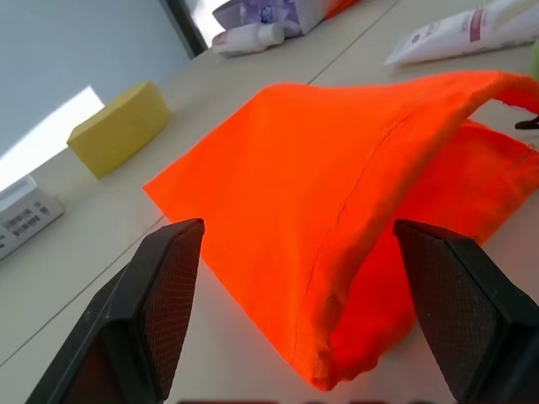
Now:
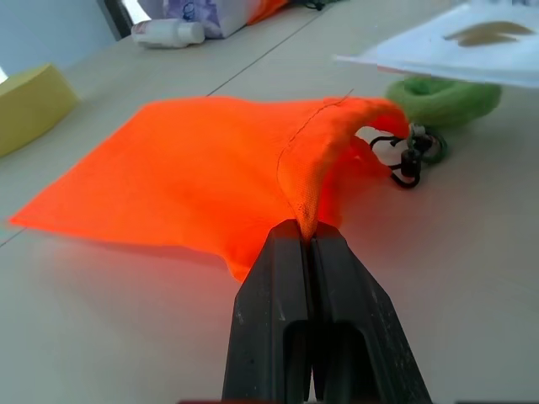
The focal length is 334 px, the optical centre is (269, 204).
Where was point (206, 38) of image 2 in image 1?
[286, 38]
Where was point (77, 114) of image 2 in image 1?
[173, 124]
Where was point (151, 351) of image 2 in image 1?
hidden
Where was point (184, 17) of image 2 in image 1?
[262, 20]
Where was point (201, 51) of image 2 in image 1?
[282, 52]
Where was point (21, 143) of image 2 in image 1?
[128, 155]
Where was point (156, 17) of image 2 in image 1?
[233, 26]
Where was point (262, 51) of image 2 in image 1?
[349, 40]
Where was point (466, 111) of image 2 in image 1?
out of view
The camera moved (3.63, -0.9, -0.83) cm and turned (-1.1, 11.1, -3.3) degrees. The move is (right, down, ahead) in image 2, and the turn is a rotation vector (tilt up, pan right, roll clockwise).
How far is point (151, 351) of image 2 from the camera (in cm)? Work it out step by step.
Same point in image 1: hidden, so can't triangulate
Depth by eye ≈ 13.4 cm
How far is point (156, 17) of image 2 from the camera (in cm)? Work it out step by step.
Same point in image 1: (233, 26)
Lens distortion: small
Without the rotation = (233, 26) rotated by (1.1, -11.1, 3.3) degrees = (176, 7)
Parallax in x = 176 − 156 = 20 px
Pixels from centre = 176 − 269 = -93 px
Depth = (focal length × move right − pixels from centre × move ahead) ÷ parallax = (334 × 3.63 − (-93) × (-0.83)) ÷ 20 = (1212.42 − 77.19) ÷ 20 = 1135.23 ÷ 20 = 56.8 cm
